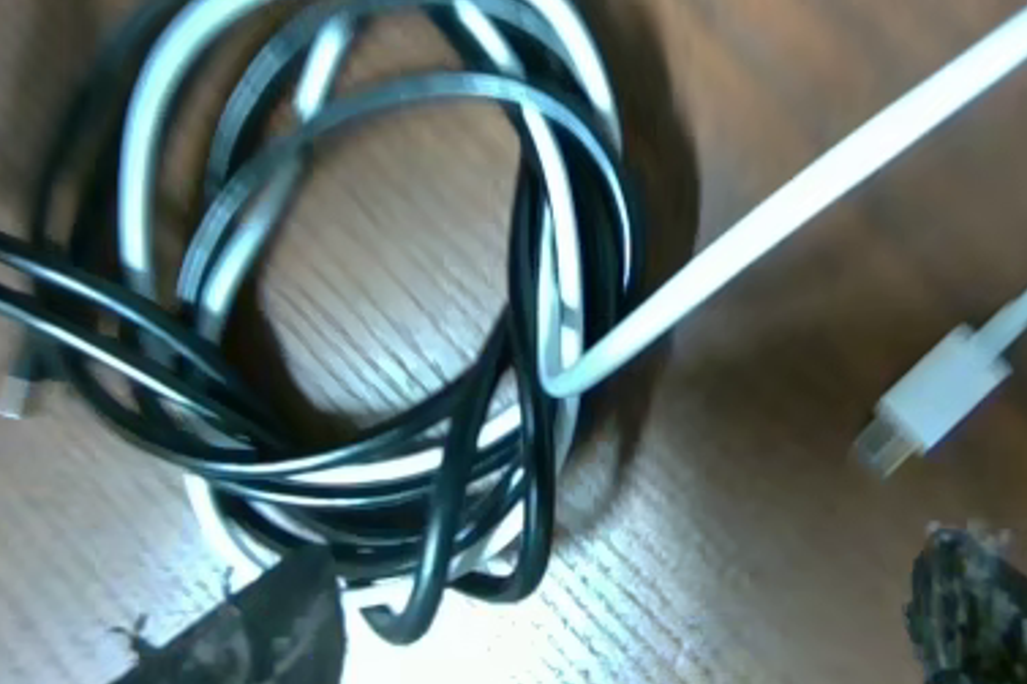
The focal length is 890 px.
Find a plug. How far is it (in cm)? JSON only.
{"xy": [960, 371], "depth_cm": 13.3}
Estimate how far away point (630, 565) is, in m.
0.143
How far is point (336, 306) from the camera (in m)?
0.152
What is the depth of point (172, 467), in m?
0.160
